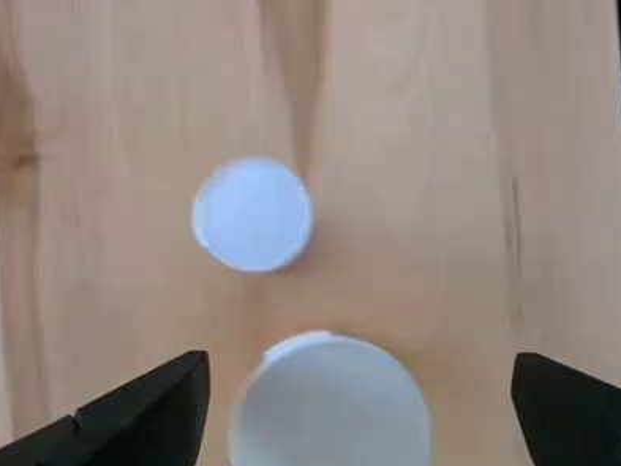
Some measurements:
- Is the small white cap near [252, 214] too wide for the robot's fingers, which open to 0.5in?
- Yes
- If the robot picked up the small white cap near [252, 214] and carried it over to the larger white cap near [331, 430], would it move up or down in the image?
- Down
